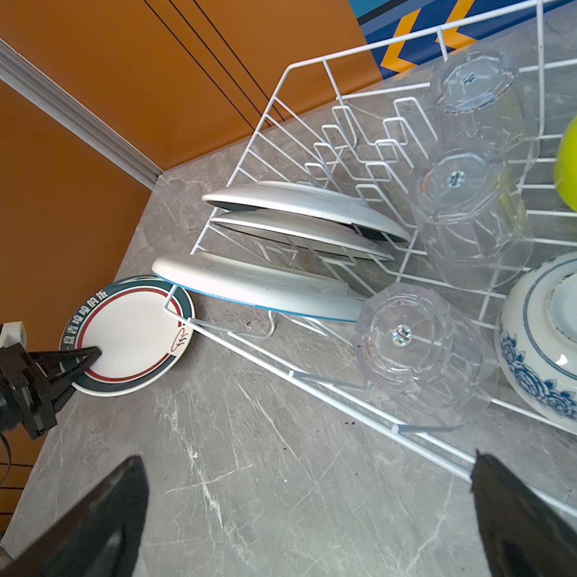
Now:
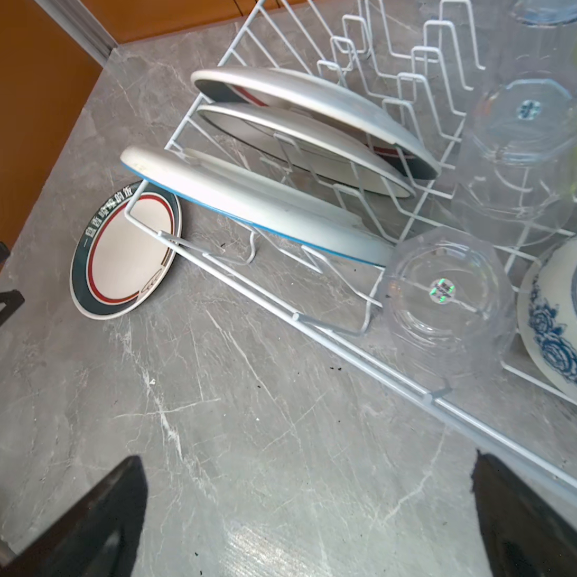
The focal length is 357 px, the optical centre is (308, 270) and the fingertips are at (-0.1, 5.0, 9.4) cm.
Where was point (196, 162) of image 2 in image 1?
[208, 262]
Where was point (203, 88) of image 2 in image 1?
[214, 204]
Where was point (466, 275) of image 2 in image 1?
[419, 319]
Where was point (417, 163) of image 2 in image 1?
[378, 233]
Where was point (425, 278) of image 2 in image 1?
[389, 326]
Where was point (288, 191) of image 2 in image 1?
[278, 274]
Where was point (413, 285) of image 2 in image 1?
[381, 333]
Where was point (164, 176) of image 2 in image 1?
[181, 277]
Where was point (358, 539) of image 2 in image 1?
out of view
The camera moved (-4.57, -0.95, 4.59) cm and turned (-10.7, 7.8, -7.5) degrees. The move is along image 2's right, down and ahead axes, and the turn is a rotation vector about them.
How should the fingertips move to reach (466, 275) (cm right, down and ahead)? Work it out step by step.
In image 1: (419, 319)
Lens distortion: small
Without the rotation = (419, 319) rotated by (10.7, -7.8, 7.5) degrees = (364, 262)
Disparity in x = 364 − 466 = -102 px
Pixels from centre = 364 − 308 = 56 px
Depth = (focal length × move right − pixels from centre × move ahead) / disparity = (357 × (-4.57) − 56 × 4.59) / (-102) = (-1631.49 − 257.04) / (-102) = -1888.53 / (-102) = 18.5 cm
Right of the camera = (x − centre x) × depth / focal length = (466 − 308) × 18.5 / 357 = 8.2 cm
Down from the camera = (y − centre y) × depth / focal length = (275 − 270) × 18.5 / 357 = 0.3 cm
Offset = (right, down, depth) − fingertips = (8.2, 0.3, 18.5) − (-0.1, 5.0, 9.4) = (8.3, -4.7, 9.1) cm
If I closed now, would that point be between the fingertips? no
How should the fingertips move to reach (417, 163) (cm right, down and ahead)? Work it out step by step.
In image 1: (378, 233)
Lens distortion: small
Without the rotation = (378, 233) rotated by (10.7, -7.8, 7.5) degrees = (339, 172)
Disparity in x = 339 − 417 = -78 px
Pixels from centre = 339 − 308 = 31 px
Depth = (focal length × move right − pixels from centre × move ahead) / disparity = (357 × (-4.57) − 31 × 4.59) / (-78) = (-1631.49 − 142.29) / (-78) = -1773.78 / (-78) = 22.7 cm
Right of the camera ≈ 7.0 cm
Down from the camera ≈ -6.4 cm
Offset = (right, down, depth) − fingertips = (7.0, -6.4, 22.7) − (-0.1, 5.0, 9.4) = (7.1, -11.4, 13.3) cm
If I closed now, would that point be between the fingertips? no
